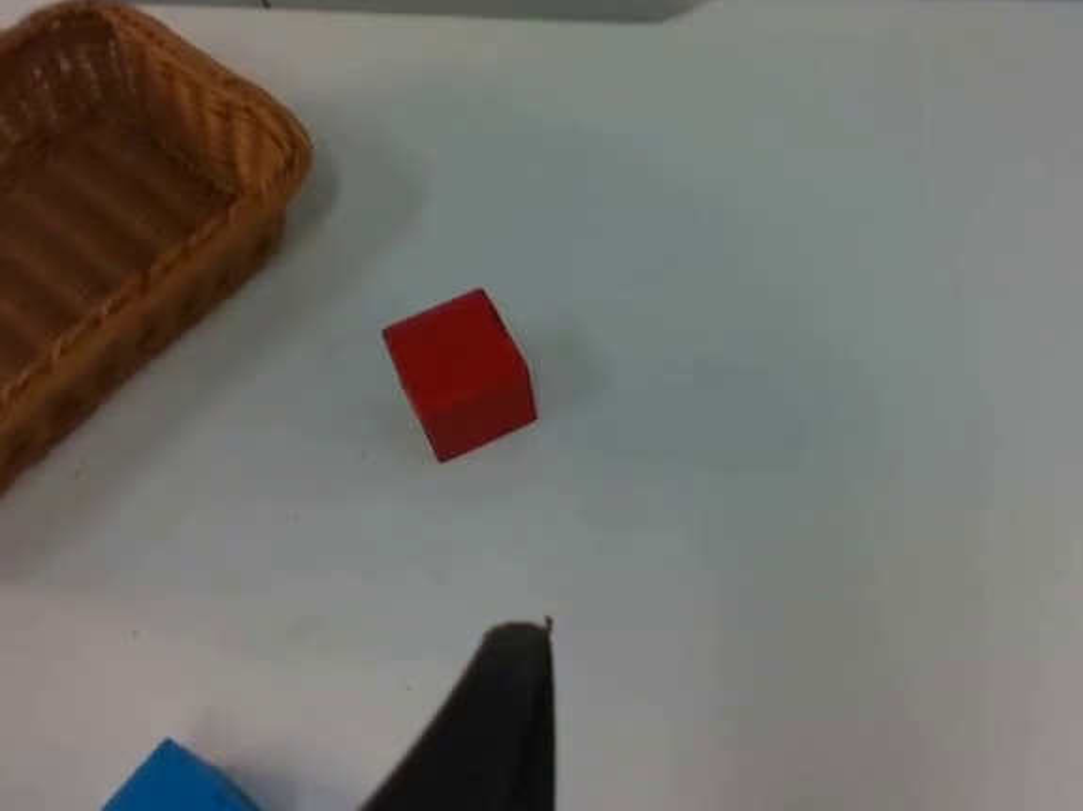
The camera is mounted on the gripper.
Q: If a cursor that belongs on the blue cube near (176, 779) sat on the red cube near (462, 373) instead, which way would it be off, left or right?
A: right
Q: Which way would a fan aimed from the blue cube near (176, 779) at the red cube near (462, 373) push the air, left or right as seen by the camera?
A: right
